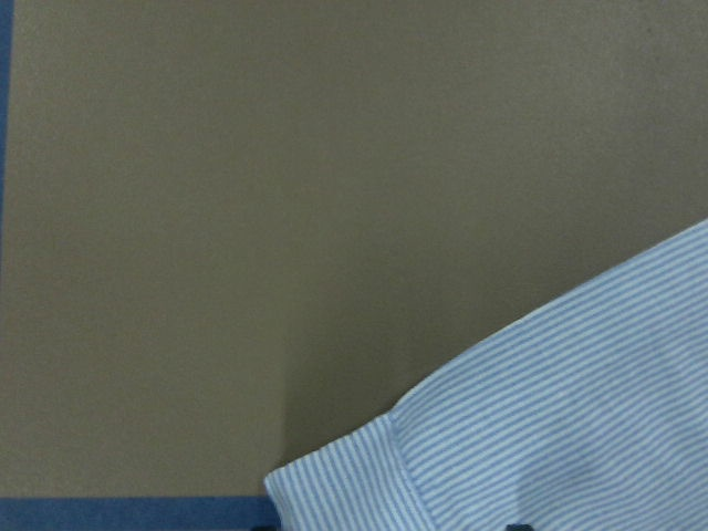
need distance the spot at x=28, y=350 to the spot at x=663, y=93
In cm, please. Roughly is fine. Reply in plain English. My estimate is 22 centimeters.
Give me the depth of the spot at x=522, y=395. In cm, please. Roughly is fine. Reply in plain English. Somewhere near 16 centimeters.
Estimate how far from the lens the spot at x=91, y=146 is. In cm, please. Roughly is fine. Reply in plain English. It's roughly 15 centimeters from the lens.
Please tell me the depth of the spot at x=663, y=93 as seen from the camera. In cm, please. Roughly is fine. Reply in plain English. It's roughly 17 centimeters from the lens.
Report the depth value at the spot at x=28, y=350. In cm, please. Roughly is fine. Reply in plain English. Approximately 15 centimeters.
